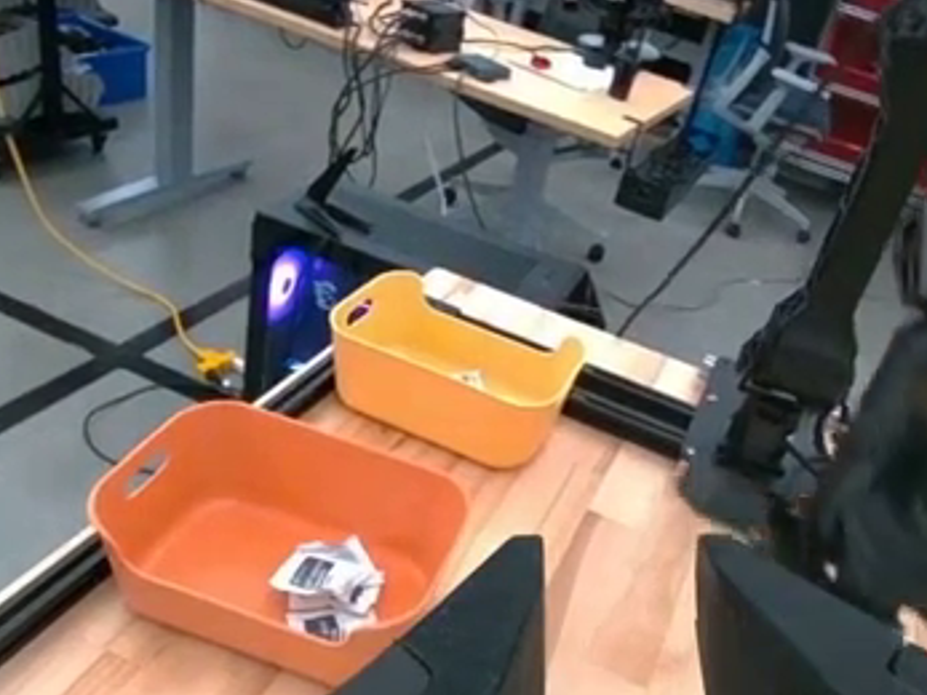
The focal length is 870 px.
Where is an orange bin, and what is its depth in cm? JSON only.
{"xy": [239, 487], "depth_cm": 60.4}
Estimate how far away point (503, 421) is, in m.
0.68
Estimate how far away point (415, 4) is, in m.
2.05
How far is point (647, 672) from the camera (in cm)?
58.3
